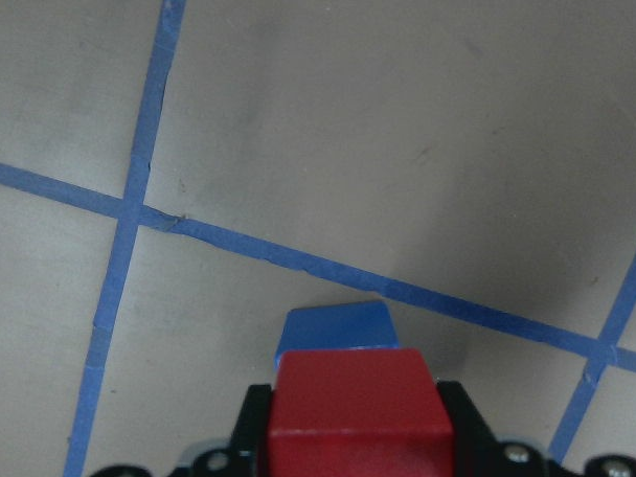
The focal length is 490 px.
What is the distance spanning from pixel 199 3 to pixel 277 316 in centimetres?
14.6

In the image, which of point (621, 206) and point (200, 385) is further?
point (200, 385)

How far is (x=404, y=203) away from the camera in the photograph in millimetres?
225

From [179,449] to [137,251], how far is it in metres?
0.108

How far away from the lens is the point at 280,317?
238 mm

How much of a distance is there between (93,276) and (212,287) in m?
0.059

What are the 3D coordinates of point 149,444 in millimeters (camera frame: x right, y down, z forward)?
(-89, 108, 256)

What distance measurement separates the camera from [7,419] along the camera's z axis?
10.10 inches

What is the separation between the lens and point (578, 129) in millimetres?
215

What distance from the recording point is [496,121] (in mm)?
216

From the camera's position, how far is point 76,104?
0.220 m

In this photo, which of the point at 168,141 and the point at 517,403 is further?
the point at 517,403

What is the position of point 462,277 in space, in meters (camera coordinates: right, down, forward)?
(0.069, 0.019, 0.231)

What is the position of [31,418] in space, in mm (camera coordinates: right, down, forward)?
(-151, 95, 256)

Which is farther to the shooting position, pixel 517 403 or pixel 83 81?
pixel 517 403

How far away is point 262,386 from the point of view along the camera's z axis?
144 millimetres

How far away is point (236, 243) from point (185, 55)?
3.43 inches

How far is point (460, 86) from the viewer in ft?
0.699

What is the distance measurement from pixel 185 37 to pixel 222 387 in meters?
0.168

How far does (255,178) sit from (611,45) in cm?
16.5

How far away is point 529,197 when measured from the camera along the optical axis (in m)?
0.222
